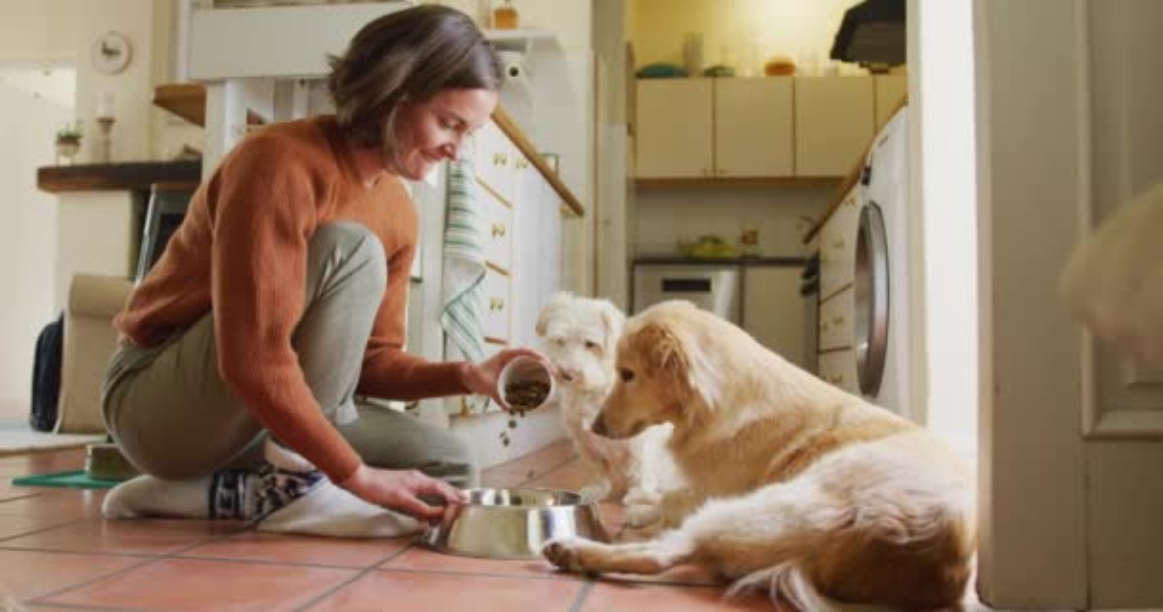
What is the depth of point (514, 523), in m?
1.631
